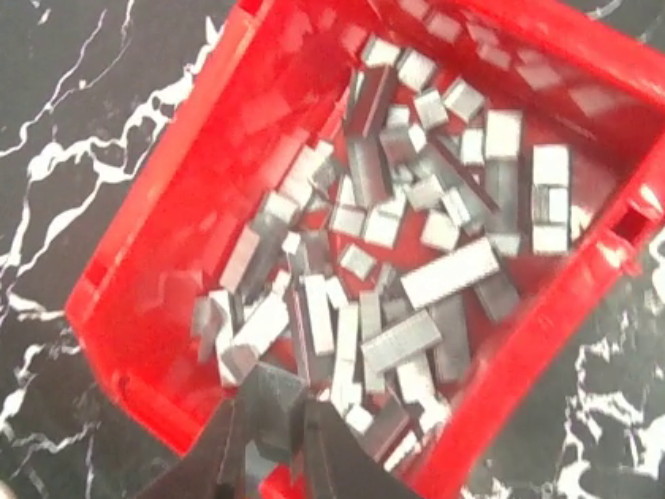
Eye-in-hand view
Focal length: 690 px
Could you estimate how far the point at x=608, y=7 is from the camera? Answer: About 237 mm from the camera.
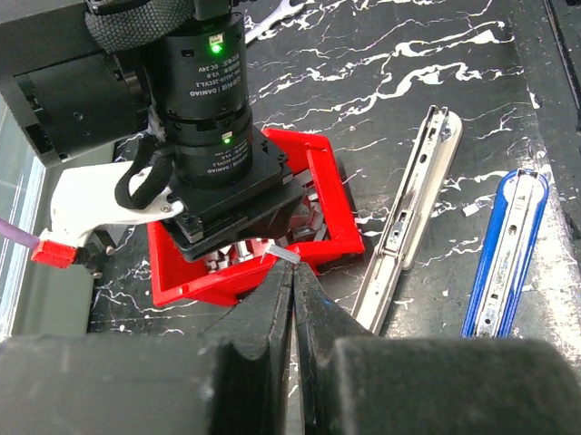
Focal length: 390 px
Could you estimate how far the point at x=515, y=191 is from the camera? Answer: About 317 mm from the camera.
